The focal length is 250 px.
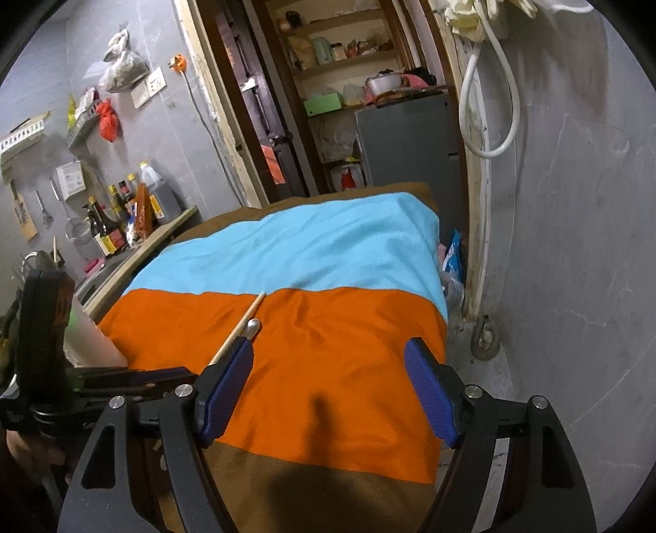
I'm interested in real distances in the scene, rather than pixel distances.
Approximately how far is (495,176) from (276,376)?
0.760 metres

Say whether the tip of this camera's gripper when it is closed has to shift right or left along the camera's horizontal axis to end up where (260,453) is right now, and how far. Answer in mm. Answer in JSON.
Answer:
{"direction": "left", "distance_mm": 42}

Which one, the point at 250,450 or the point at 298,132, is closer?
the point at 250,450

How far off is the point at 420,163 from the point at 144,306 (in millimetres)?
1066

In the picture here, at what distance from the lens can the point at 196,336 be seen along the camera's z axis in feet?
0.757

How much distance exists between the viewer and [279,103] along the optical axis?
3.912 feet

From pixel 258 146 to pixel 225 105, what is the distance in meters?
0.203

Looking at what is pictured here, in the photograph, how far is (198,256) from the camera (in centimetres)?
35.4

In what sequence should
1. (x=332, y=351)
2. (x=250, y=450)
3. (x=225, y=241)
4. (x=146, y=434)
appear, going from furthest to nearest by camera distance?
1. (x=225, y=241)
2. (x=332, y=351)
3. (x=250, y=450)
4. (x=146, y=434)

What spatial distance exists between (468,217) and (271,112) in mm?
1140

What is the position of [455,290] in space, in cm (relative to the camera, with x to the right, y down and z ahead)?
(54.2, 7.1, 94.8)

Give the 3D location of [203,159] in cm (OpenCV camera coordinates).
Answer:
(-40.3, -37.5, 69.8)

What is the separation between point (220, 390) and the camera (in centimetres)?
7.7

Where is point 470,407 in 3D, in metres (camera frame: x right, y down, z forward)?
(0.049, 0.045, 0.065)

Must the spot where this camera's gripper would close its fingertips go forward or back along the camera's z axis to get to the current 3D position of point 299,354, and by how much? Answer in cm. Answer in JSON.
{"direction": "forward", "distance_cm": 5.6}

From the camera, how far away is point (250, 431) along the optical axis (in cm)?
13.9

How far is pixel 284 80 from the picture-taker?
1.373m

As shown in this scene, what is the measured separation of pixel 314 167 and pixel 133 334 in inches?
71.17

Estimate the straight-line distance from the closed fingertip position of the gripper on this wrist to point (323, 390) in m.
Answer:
0.048

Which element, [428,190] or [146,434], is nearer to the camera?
[146,434]

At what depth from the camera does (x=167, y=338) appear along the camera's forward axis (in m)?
0.240

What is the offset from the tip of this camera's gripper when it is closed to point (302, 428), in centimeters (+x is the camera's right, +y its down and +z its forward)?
(-1.5, 6.0, 0.6)

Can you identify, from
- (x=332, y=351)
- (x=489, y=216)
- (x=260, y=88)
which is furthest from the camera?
(x=260, y=88)

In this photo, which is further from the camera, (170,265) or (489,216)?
(489,216)

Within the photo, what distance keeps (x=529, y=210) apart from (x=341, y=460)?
2.437 feet

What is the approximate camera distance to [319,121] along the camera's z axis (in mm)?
1672

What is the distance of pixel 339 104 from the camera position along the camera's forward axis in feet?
4.840
